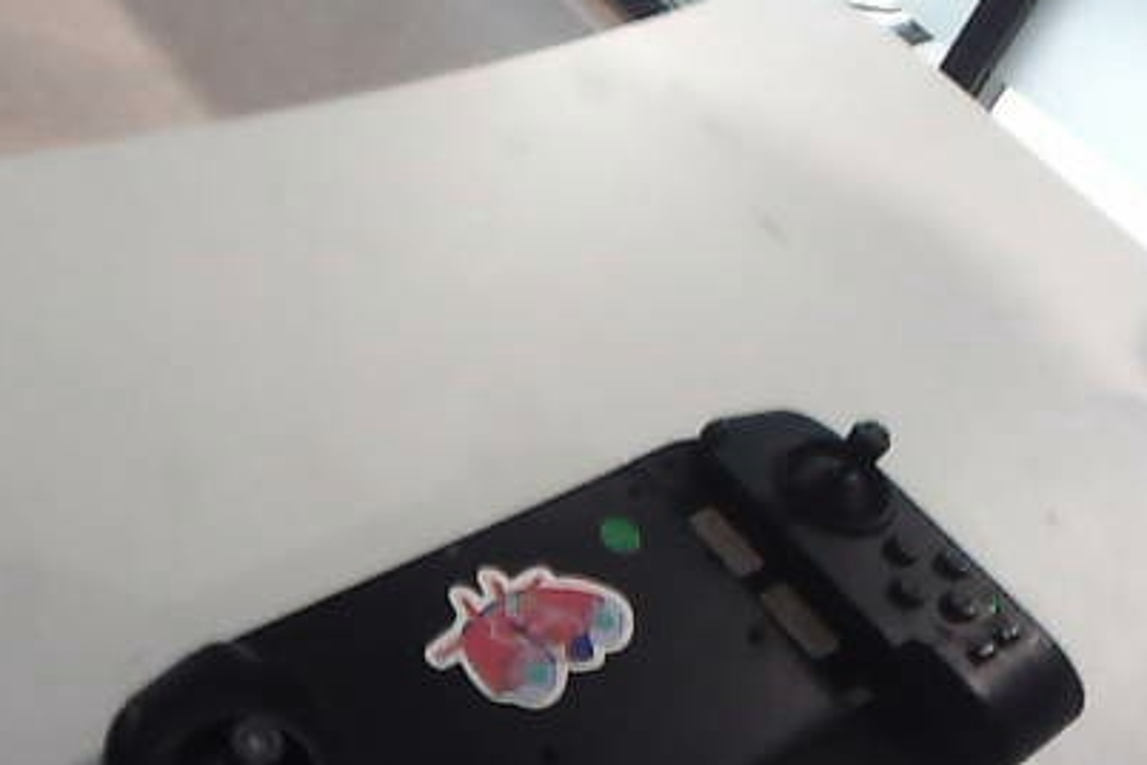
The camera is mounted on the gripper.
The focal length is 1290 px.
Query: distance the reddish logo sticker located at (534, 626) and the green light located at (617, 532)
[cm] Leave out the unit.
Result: 3.9
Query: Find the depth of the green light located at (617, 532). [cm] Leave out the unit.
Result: 31.8
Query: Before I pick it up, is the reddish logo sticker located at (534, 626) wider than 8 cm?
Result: No.
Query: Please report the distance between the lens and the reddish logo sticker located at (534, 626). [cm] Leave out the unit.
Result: 29.2
